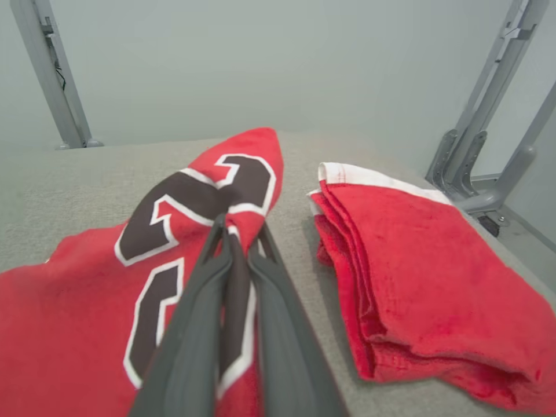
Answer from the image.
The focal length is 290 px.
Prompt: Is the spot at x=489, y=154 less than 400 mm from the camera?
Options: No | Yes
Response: No

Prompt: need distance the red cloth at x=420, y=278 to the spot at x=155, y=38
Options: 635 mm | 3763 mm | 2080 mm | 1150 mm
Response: 635 mm

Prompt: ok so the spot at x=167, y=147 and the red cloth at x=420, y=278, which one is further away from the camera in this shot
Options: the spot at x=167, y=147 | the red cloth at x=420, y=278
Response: the spot at x=167, y=147

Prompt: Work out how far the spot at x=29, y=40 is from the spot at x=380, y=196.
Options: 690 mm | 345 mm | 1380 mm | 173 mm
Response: 690 mm

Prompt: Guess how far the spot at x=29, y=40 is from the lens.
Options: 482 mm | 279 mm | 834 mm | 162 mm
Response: 482 mm

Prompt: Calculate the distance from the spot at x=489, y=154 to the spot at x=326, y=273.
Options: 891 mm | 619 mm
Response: 891 mm

